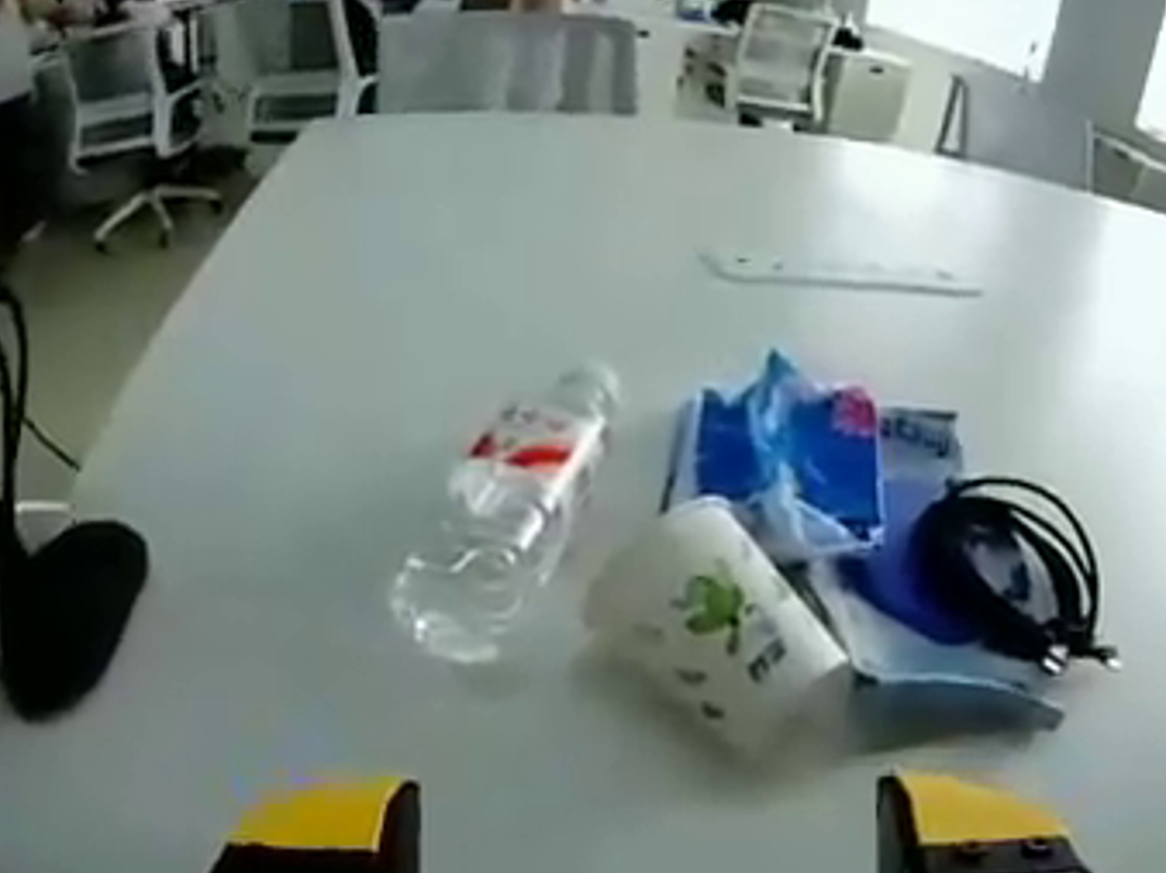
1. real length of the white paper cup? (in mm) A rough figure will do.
83
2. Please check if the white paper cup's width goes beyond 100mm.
No
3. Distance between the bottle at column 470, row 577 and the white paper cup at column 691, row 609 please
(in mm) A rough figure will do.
92
